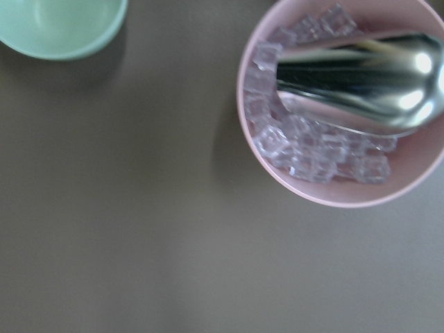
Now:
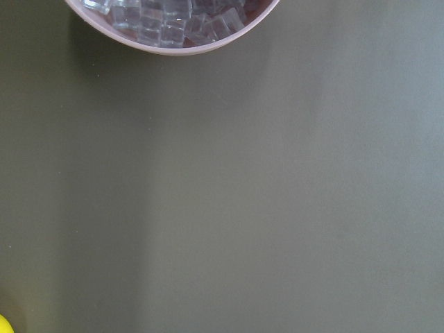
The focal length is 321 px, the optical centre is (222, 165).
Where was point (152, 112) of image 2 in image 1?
[282, 224]
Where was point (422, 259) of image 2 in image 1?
out of view
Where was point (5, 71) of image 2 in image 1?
[152, 187]
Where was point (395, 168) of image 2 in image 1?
out of view
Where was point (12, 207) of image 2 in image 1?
[151, 311]
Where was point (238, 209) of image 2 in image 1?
[353, 310]
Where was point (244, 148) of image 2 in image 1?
[361, 256]
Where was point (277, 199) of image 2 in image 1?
[387, 301]
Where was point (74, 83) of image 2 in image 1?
[214, 198]
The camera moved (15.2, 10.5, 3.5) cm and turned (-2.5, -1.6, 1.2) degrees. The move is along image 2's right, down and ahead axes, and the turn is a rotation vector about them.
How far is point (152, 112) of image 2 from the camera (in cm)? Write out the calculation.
Match in image 1: (282, 224)
Lens distortion: small
With the camera's turn undone = (282, 224) rotated by (2.5, 1.6, -1.2) degrees = (292, 209)
Disparity in x = 292 − 152 = 140 px
Pixels from centre = 292 − 222 = 70 px
Depth = (focal length × move right − pixels from centre × move ahead) / disparity = (321 × 15.2 − 70 × 3.5) / 140 = (4879.2 − 245) / 140 = 4634.2 / 140 = 33.1 cm
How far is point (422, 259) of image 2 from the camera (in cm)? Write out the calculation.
Match in image 1: out of view, so can't triangulate
Depth ≈ 36.5 cm
